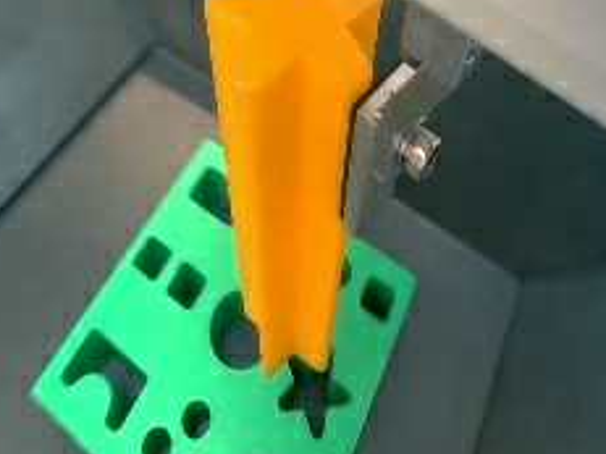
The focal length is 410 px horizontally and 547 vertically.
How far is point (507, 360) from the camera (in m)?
0.375
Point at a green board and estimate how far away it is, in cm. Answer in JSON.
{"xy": [161, 381], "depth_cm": 32.1}
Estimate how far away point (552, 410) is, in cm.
32.1
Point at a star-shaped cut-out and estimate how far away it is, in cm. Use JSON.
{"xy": [313, 392], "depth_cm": 36.1}
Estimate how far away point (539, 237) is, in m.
0.379
